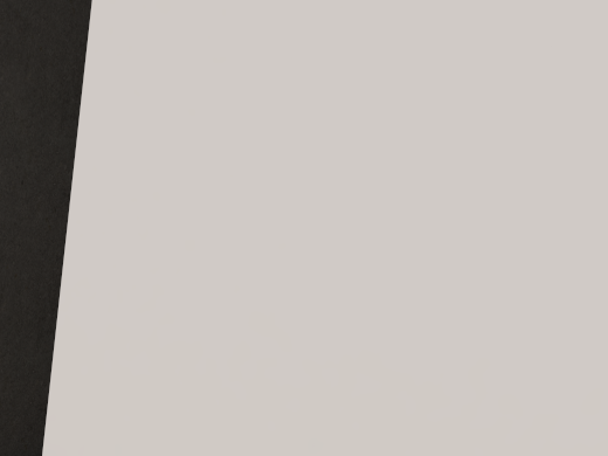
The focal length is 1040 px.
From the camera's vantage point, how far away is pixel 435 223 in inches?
61.9

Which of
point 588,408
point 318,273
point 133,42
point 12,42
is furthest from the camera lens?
point 12,42

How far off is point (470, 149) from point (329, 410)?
1.52 ft

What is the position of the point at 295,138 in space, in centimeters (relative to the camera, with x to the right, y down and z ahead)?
(-1, -14, 166)

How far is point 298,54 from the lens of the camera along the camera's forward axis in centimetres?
167

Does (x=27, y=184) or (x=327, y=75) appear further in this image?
(x=27, y=184)

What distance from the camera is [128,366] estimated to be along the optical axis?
1.76 m

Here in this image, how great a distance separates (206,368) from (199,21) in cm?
57

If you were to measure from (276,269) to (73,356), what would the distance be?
0.40 meters

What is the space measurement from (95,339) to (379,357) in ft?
1.66

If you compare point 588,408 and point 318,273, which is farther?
point 318,273

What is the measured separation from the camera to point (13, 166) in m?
4.51

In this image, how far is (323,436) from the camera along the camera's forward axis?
1.63 m

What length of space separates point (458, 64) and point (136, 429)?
0.80 m

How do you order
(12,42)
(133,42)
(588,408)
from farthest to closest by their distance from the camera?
(12,42)
(133,42)
(588,408)

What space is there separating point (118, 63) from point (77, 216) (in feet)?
0.89

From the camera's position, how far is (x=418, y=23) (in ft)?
5.23

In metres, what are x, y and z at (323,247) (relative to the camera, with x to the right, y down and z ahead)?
(0.03, 0.03, 1.64)

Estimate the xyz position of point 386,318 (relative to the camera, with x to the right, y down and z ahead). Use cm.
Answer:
(13, 14, 159)

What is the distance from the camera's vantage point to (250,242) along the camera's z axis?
168cm

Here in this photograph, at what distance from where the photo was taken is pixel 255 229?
1682 mm

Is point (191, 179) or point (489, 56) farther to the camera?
point (191, 179)

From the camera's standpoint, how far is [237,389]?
5.52ft
